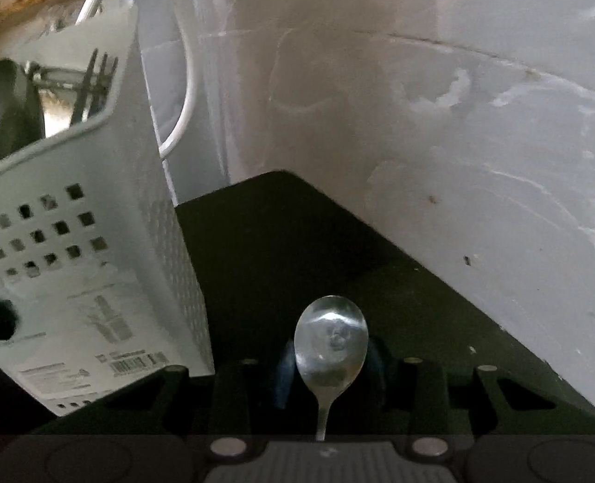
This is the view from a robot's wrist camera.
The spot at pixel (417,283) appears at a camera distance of 20.3 cm.
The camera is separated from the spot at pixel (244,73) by 30.8 cm.
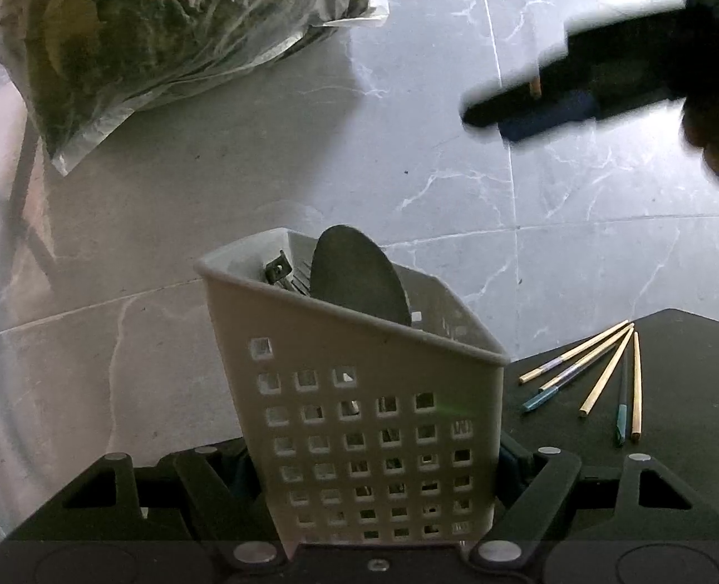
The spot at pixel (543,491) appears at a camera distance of 7.2 cm.
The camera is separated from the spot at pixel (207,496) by 7.4 cm.
